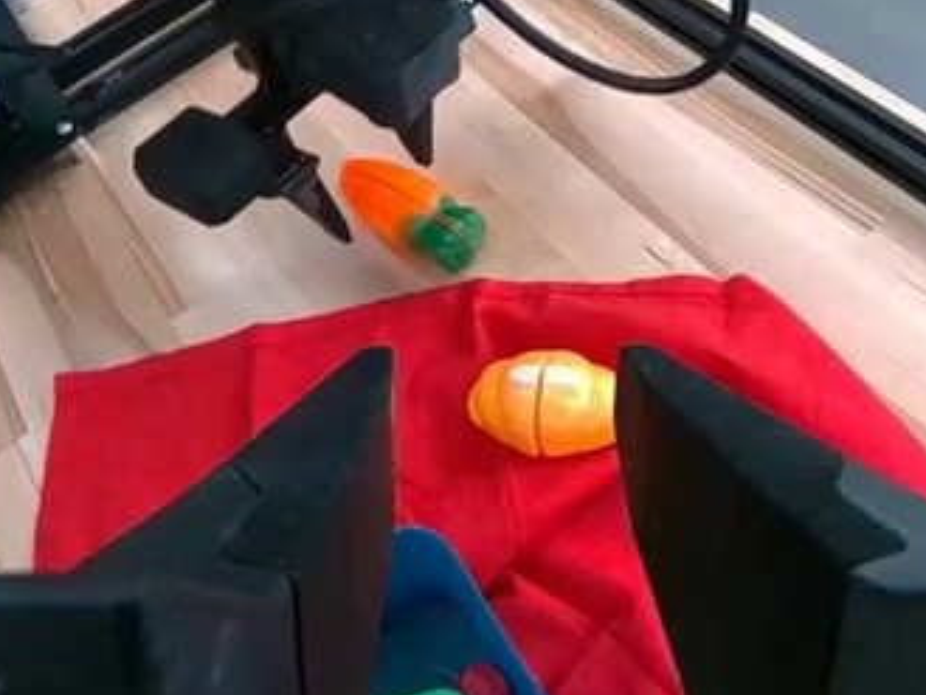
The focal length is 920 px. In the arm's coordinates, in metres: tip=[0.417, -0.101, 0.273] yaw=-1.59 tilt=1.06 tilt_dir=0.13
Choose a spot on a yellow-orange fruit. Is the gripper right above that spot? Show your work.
Yellow-orange fruit: at (541, 398)
Where the gripper would land: below the image
Gap right in the image ~ -0.026 m
Gap up in the image ~ 0.130 m
Image right, in the arm's axes = (cos(yaw), sin(yaw)) = (cos(-1.59), sin(-1.59)) = (-0.019, -1.000)
Image up, in the arm's axes = (-sin(yaw), cos(yaw)) = (1.000, -0.019)
Move = gap right * image right + gap up * image up = -0.026 * (-0.019, -1.000) + 0.130 * (1.000, -0.019) = (0.130, 0.024) m
Target = tip + move = (0.417, -0.101) + (0.130, 0.024) = (0.547, -0.077) m
Length of the move = sqrt(0.130**2 + 0.024**2) = 0.132 m
Lined up (within 0.02 m)? 0.132 >= 0.02, so no
